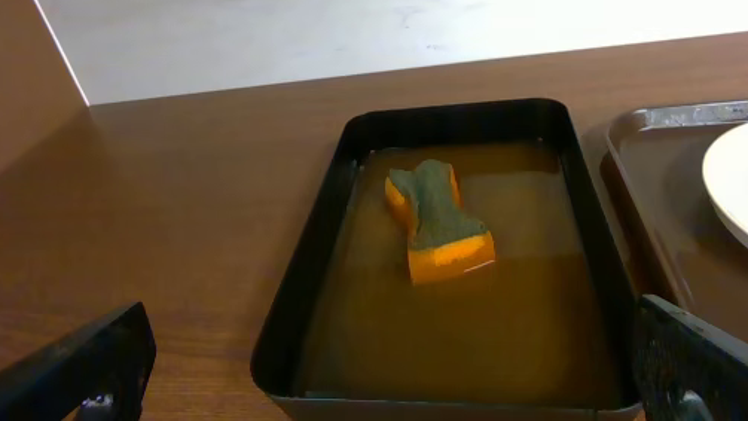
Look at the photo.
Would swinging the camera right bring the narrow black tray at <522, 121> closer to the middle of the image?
Yes.
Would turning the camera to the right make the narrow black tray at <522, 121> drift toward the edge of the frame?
No.
